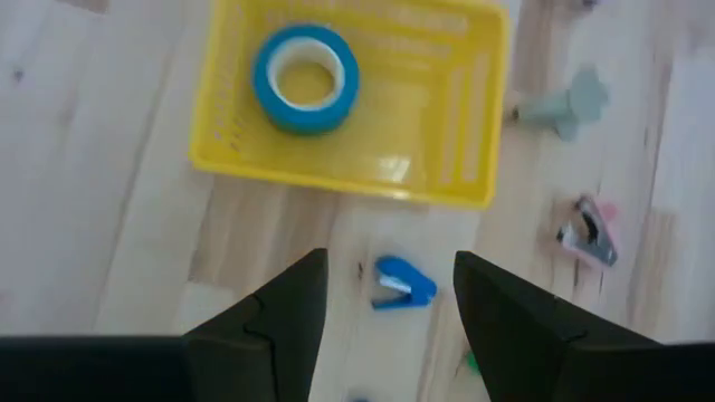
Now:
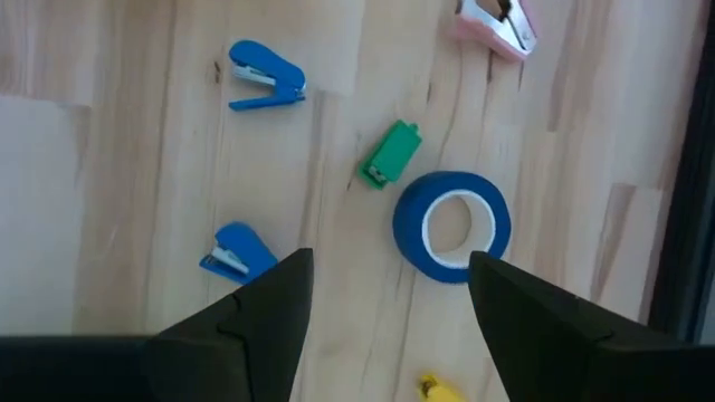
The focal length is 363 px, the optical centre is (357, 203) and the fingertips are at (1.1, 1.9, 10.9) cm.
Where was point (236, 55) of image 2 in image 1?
[383, 267]
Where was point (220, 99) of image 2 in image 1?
[360, 296]
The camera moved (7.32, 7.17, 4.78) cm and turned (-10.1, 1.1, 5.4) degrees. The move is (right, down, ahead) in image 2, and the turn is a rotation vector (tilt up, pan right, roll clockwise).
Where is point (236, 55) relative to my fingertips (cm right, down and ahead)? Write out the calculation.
In image 1: (383, 267)
Lens distortion: small
Without the rotation = (383, 267) rotated by (10.1, -1.1, -5.4) degrees = (378, 200)
Parallax in y = 200 - 55 = 145 px
Pixels from centre = 200 - 203 = -3 px
Depth = (focal length × move down - pixels from centre × move ahead) / parallax = (363 × 7.17 - (-3) × 4.78) / 145 = (2602.71 - (-14.34)) / 145 = 2617.05 / 145 = 18.0 cm
Right of the camera = (x - centre x) × depth / focal length = (236 - 357) × 18.0 / 363 = -6.0 cm
Down from the camera = (y - centre y) × depth / focal length = (55 - 203) × 18.0 / 363 = -7.3 cm
Offset = (right, down, depth) - fingertips = (-6.0, -7.3, 18.0) - (1.1, 1.9, 10.9) = (-7.1, -9.2, 7.1) cm
Between the fingers? no
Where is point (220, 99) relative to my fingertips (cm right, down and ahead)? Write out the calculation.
In image 1: (360, 296)
Lens distortion: small
Without the rotation = (360, 296) rotated by (10.1, -1.1, -5.4) degrees = (359, 230)
Parallax in x = 359 - 220 = 139 px
Pixels from centre = 359 - 357 = 2 px
Depth = (focal length × move right - pixels from centre × move ahead) / parallax = (363 × 7.32 - 2 × 4.78) / 139 = (2657.16 - 9.56) / 139 = 2647.6 / 139 = 19.0 cm
Right of the camera = (x - centre x) × depth / focal length = (220 - 357) × 19.0 / 363 = -7.2 cm
Down from the camera = (y - centre y) × depth / focal length = (99 - 203) × 19.0 / 363 = -5.4 cm
Offset = (right, down, depth) - fingertips = (-7.2, -5.4, 19.0) - (1.1, 1.9, 10.9) = (-8.3, -7.3, 8.1) cm
Between the fingers? no
